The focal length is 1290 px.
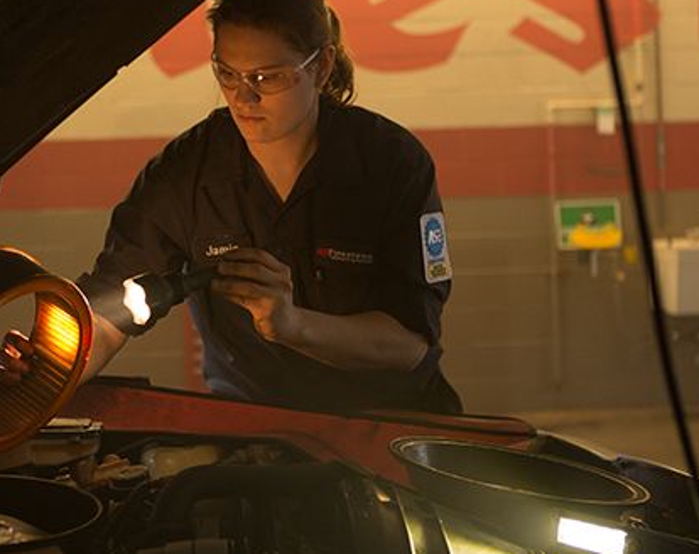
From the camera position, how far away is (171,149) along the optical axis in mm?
2320

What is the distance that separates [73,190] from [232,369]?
381cm

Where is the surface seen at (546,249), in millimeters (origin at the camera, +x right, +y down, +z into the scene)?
(938, -135, 6258)

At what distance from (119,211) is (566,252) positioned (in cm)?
428

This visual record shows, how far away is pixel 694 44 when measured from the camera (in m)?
6.31

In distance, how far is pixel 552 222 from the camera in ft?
20.4

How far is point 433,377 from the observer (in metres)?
2.25

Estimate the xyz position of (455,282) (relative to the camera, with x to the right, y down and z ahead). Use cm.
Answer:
(50, 3, 622)

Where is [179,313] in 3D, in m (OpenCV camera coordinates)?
(-0.77, 0.17, 5.88)

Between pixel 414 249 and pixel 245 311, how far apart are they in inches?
12.0

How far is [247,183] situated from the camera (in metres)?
2.29

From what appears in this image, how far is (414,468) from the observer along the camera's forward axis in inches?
54.4

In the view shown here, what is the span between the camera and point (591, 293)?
632cm

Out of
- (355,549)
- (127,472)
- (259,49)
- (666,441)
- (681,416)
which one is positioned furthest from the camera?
(666,441)

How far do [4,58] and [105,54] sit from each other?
0.34 meters

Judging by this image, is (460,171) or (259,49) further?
(460,171)

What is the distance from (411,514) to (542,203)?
502 centimetres

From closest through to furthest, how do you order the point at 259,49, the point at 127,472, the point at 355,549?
the point at 355,549
the point at 127,472
the point at 259,49

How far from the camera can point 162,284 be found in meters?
1.66

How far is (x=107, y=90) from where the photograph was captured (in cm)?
591

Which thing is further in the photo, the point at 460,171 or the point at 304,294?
the point at 460,171

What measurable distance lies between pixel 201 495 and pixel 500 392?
5087mm

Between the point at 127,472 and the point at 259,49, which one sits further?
the point at 259,49
